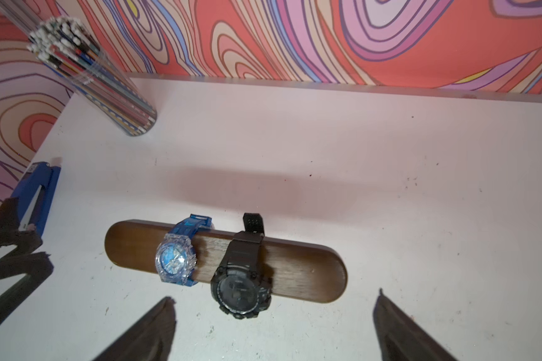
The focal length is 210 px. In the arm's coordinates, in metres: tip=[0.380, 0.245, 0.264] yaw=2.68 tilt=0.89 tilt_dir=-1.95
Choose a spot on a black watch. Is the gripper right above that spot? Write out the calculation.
Black watch: pixel (241, 294)
Spot straight below the gripper: (288, 299)
Gap right in the picture ≈ -0.040 m
Gap up in the picture ≈ 0.005 m
Picture right, in the arm's axes = (cos(yaw), sin(yaw)) = (cos(2.68), sin(2.68)) = (-0.895, 0.445)
Picture up, in the arm's axes = (-sin(yaw), cos(yaw)) = (-0.445, -0.895)
Move = gap right × picture right + gap up × picture up = -0.040 × (-0.895, 0.445) + 0.005 × (-0.445, -0.895) = (0.034, -0.022) m
Target = tip + move = (0.380, 0.245) + (0.034, -0.022) = (0.414, 0.223) m
Distance to move = √(0.034² + (-0.022)²) = 0.040 m
Lined up (within 0.02 m)? 0.040 ≥ 0.02, so no
